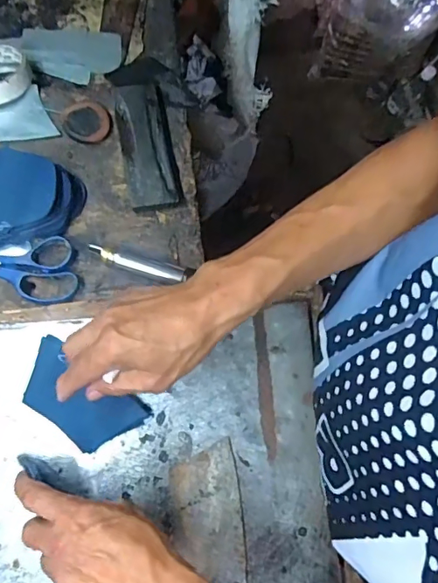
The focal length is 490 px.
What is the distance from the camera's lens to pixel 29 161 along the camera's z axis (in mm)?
504

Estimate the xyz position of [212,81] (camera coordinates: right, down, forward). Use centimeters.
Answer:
(-1.5, -39.5, 91.0)

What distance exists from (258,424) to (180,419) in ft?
0.238

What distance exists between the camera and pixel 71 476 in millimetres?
448

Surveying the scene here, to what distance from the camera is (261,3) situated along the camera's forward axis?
0.803 meters

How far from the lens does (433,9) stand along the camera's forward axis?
1371 mm

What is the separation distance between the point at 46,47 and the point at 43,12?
0.057 metres

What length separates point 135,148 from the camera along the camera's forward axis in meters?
0.535

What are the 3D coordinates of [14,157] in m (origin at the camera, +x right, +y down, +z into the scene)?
(-0.218, -0.142, 0.503)

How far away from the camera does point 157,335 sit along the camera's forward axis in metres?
0.354

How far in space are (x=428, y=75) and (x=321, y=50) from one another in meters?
0.335

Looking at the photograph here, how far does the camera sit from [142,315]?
1.171 feet

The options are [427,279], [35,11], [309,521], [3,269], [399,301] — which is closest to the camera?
[427,279]

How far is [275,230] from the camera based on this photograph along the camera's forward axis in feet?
1.238

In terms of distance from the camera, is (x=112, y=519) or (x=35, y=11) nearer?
(x=112, y=519)

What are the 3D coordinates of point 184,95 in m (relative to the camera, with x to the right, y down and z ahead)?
(-0.042, -0.231, 0.569)

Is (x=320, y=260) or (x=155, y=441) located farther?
(x=155, y=441)

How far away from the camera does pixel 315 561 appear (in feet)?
1.446

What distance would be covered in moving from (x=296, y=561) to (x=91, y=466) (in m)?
0.200

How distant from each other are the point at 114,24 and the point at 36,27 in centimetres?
10.0

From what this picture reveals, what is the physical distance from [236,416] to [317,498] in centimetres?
10.0

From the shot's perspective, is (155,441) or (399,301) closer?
(399,301)

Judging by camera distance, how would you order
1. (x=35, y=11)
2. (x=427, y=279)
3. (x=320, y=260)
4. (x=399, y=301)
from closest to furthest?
1. (x=427, y=279)
2. (x=399, y=301)
3. (x=320, y=260)
4. (x=35, y=11)
